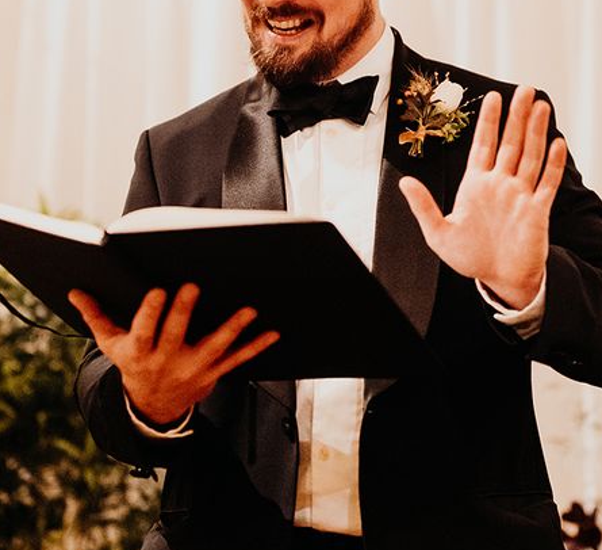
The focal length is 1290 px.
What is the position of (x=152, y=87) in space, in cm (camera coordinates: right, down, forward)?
(-52, -65, 448)

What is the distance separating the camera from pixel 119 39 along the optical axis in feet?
15.1

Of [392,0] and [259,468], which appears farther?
[392,0]

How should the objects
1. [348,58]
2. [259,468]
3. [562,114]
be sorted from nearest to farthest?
[259,468] < [348,58] < [562,114]

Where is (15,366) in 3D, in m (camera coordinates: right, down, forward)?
(-0.82, 0.26, 3.71)

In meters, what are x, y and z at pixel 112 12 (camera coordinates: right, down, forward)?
(-0.67, -0.94, 4.60)

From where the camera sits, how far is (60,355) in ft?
12.5

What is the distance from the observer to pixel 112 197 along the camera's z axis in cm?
450

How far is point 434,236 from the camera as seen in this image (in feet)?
4.77

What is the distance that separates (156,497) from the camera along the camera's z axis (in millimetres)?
3831

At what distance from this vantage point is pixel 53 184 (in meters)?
4.50

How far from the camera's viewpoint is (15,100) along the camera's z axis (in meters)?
4.62

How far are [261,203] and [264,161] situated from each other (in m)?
0.08

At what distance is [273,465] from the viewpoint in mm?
1550

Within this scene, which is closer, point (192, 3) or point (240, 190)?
point (240, 190)

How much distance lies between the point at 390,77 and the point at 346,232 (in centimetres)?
26

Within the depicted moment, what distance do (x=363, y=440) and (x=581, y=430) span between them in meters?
2.44

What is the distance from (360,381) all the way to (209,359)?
279mm

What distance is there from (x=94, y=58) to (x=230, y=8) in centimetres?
54

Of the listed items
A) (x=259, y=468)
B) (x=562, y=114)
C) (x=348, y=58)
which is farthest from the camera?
(x=562, y=114)

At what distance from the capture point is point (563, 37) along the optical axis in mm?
4134

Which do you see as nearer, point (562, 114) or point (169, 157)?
point (169, 157)

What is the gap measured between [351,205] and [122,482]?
7.33 feet
